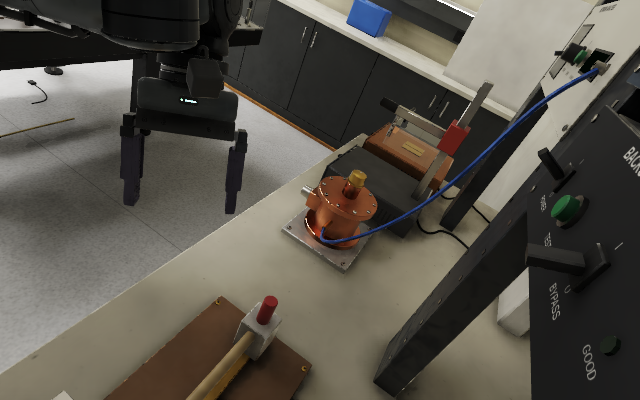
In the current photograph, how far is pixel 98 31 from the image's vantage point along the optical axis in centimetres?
28.5

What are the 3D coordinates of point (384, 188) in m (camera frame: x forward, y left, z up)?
(0.862, -0.153, 0.027)

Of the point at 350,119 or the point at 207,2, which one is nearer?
the point at 207,2

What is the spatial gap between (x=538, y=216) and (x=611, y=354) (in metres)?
0.177

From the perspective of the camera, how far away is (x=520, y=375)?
651 mm

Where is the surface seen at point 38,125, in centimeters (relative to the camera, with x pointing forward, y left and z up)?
(205.3, 159.5, 42.2)

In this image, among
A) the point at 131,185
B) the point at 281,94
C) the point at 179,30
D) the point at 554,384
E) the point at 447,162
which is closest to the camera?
the point at 554,384

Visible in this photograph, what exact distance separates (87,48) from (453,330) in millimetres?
1546

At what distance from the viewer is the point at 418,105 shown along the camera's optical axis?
265.9 cm

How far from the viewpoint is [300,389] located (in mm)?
490

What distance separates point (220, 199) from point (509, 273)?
6.260 ft

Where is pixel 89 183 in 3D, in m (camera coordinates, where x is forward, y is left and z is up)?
(1.854, 1.179, 0.084)

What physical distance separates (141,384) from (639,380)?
0.459 metres

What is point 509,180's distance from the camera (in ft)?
6.648

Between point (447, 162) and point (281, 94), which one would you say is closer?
point (447, 162)

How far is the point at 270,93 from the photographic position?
319.1 centimetres

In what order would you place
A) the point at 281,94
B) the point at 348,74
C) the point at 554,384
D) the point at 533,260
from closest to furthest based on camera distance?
the point at 554,384, the point at 533,260, the point at 348,74, the point at 281,94

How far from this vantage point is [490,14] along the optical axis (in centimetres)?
241.7

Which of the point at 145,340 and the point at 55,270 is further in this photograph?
the point at 55,270

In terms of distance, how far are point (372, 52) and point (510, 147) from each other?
6.844 ft

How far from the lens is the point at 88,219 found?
5.516ft

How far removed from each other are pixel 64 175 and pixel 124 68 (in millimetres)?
1477

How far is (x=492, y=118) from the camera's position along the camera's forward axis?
2471 millimetres
